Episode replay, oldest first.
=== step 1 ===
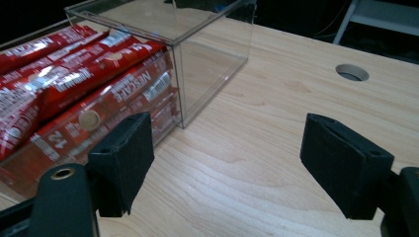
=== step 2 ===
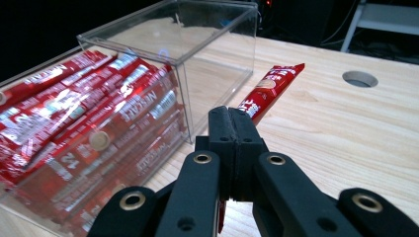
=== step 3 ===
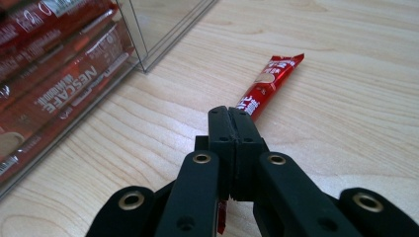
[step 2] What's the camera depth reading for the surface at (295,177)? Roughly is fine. 6 centimeters.
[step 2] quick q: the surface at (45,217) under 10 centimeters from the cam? No.
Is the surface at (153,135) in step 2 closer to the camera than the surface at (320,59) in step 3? No.
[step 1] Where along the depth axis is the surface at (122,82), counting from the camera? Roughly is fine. 17 centimeters.
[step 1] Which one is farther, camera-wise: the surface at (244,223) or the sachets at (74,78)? The surface at (244,223).
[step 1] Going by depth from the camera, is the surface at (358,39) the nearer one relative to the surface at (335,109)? No.
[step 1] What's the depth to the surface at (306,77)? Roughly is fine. 34 centimeters.
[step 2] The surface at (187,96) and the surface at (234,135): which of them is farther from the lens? The surface at (187,96).
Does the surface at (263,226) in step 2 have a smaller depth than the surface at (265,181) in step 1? Yes.
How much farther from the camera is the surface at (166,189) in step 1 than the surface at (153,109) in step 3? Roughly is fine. 5 centimeters.
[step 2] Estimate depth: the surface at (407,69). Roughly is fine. 35 centimeters.
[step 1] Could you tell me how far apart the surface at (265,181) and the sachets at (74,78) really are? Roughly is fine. 19 centimeters.
